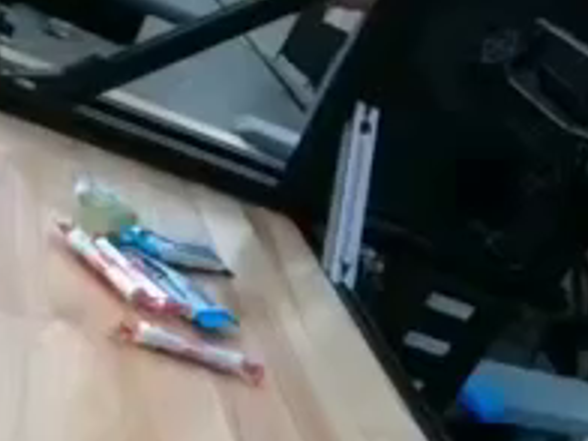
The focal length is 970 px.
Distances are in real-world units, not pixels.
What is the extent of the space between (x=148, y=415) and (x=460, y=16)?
22.50 inches

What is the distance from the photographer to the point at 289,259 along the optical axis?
73.2 centimetres

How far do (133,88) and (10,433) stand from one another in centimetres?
54.5

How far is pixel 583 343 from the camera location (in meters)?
0.958

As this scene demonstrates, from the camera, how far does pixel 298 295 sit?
2.228ft

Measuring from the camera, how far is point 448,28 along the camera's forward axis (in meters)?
0.907

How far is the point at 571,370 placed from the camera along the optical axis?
965mm

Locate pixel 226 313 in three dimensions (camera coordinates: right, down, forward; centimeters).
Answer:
(-4.0, 5.3, 55.8)

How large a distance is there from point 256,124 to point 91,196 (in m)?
0.315

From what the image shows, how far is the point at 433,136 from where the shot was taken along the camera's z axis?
3.000 ft

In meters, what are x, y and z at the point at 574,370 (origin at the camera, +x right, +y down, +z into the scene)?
(0.251, 0.141, 0.962)

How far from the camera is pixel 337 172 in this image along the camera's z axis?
0.791 meters

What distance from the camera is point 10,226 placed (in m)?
0.547

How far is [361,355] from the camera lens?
635mm

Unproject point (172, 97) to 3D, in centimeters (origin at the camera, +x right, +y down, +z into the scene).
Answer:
(-11.2, -11.0, 88.9)
